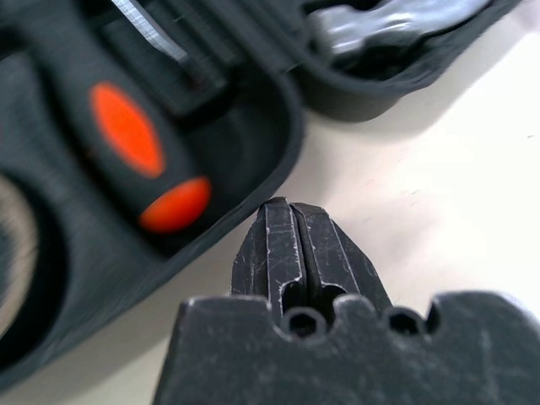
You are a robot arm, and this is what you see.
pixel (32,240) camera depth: 0.09 metres
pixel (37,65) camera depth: 0.11 metres
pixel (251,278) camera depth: 0.07 metres
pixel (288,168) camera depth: 0.10 metres
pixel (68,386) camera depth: 0.10 metres
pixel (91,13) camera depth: 0.12 metres
